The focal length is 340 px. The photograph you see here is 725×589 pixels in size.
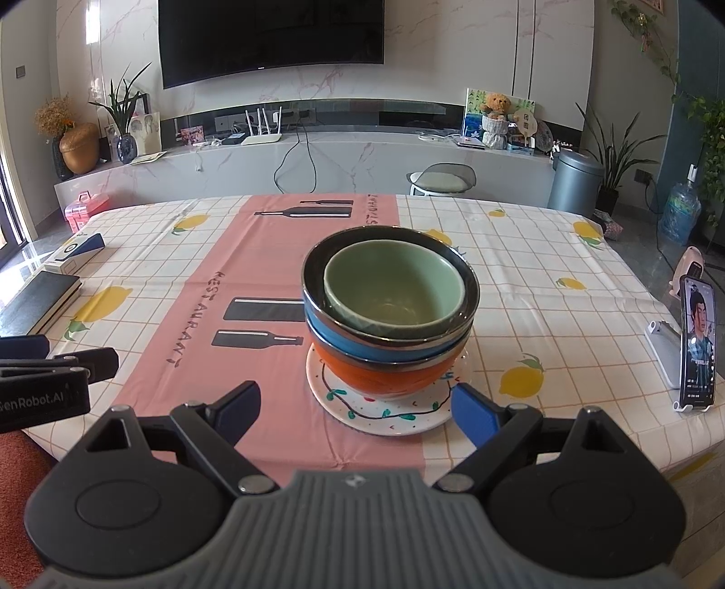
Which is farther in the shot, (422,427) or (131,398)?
(131,398)

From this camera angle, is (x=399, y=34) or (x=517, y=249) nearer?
(x=517, y=249)

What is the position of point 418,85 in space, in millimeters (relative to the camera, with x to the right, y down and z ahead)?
(309, -1107, 1435)

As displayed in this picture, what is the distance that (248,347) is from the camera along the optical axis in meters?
0.330

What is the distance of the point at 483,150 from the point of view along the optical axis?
142.3cm

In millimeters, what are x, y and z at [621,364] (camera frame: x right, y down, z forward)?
(305, 68, 300)

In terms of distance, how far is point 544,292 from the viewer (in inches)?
15.92

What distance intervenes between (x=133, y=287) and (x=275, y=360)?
0.888 ft

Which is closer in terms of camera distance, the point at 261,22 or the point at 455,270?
the point at 455,270

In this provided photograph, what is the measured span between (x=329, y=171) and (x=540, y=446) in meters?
1.610

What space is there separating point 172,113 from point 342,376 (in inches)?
80.86

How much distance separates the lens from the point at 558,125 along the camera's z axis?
145.2cm

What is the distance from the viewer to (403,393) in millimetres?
238

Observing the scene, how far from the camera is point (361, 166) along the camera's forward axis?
1.508 meters

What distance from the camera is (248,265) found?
44.6 centimetres

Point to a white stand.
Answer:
(661, 349)

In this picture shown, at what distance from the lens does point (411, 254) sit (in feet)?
0.856

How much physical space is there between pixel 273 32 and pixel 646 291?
174.9 centimetres
